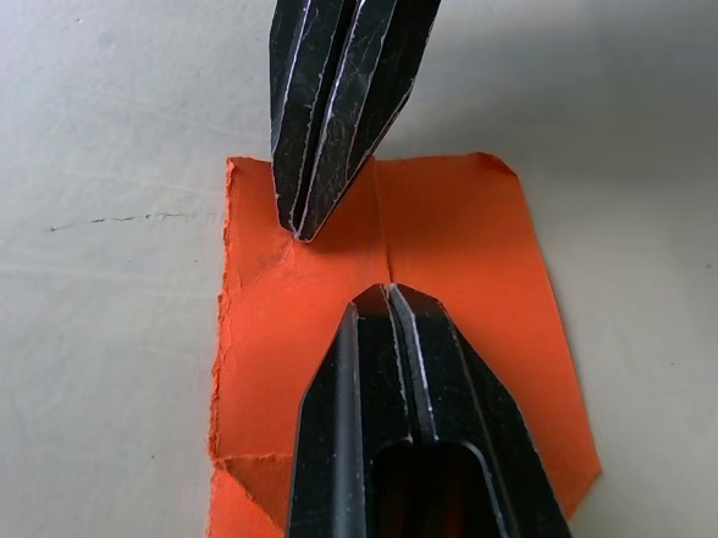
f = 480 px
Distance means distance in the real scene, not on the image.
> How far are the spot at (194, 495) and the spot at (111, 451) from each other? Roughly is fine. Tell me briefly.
Looks like 0.02 m.
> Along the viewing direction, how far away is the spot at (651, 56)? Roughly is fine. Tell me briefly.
Depth: 0.15 m.
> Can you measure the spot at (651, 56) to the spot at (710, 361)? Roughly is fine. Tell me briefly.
Approximately 0.10 m.
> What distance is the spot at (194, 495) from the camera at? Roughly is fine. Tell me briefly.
0.09 m, roughly.
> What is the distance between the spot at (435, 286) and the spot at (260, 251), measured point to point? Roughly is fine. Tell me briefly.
Around 0.04 m.
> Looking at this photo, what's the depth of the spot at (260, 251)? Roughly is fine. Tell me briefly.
It's 0.11 m away.
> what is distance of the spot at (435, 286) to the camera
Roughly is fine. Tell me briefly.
Its depth is about 0.10 m.
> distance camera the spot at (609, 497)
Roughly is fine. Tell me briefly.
Close to 0.09 m.
